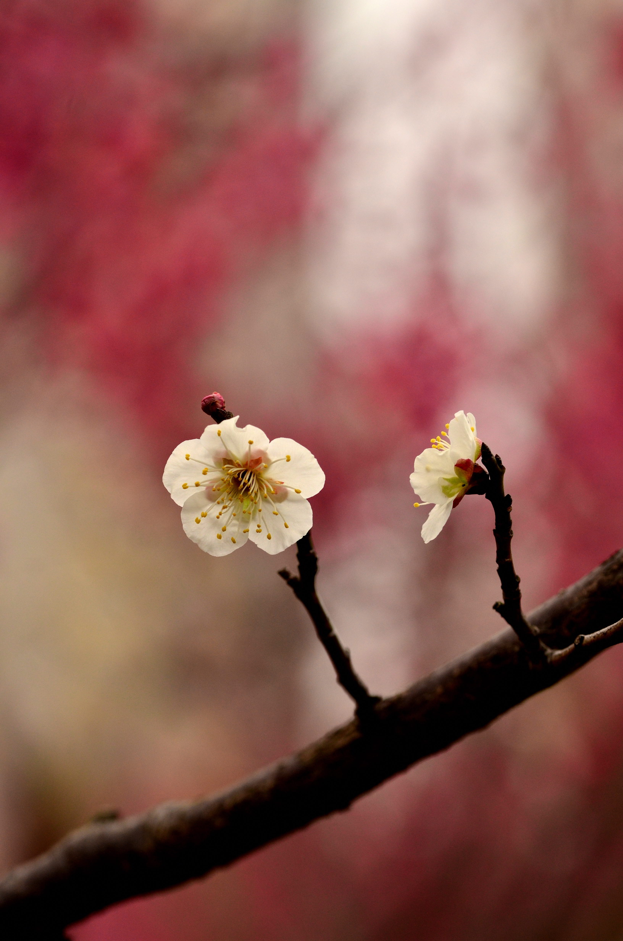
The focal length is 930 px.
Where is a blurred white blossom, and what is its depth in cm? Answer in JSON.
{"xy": [445, 470], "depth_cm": 13.7}
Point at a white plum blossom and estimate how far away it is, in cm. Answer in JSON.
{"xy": [243, 488], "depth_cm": 15.1}
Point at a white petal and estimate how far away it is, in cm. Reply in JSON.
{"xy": [187, 470], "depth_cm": 15.0}
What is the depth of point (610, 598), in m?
0.141
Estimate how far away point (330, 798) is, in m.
0.160
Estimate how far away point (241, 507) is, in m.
0.151
